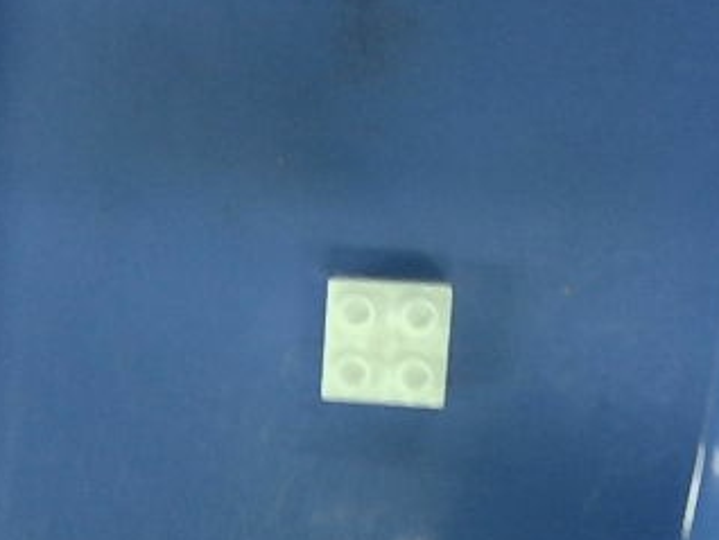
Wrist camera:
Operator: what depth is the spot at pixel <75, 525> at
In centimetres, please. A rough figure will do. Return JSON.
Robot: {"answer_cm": 31}
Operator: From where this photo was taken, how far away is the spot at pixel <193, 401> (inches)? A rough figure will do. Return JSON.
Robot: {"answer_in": 12}
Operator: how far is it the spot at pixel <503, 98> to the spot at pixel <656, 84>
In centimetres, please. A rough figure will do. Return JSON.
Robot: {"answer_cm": 4}
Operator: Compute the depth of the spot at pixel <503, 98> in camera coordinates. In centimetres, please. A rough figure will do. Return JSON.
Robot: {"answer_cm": 29}
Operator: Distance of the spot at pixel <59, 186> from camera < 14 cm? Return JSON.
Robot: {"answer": false}
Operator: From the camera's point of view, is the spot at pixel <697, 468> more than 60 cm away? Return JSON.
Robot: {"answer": false}
